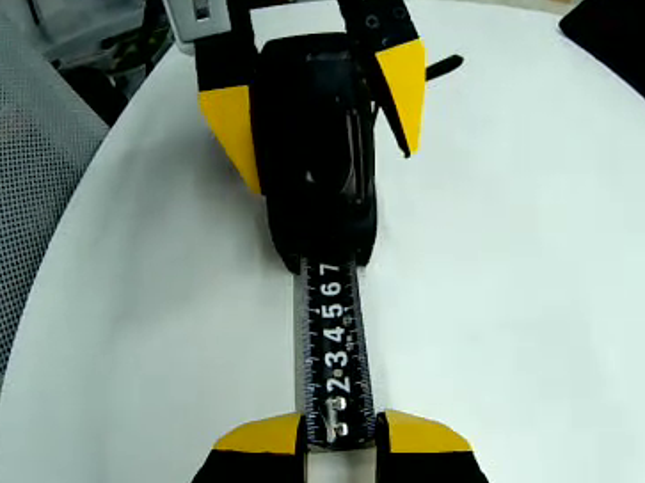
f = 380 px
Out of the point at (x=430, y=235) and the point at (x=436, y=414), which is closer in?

The point at (x=436, y=414).

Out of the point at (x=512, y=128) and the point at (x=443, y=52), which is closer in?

The point at (x=512, y=128).

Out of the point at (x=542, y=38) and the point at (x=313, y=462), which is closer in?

The point at (x=313, y=462).

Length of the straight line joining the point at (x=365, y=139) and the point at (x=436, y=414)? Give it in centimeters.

10.6 cm.

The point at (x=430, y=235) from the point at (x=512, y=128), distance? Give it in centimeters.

11.2 cm.

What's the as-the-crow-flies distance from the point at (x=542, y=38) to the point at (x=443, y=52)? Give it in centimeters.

15.4 cm.

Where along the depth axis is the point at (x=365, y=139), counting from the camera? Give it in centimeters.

13.7 cm.

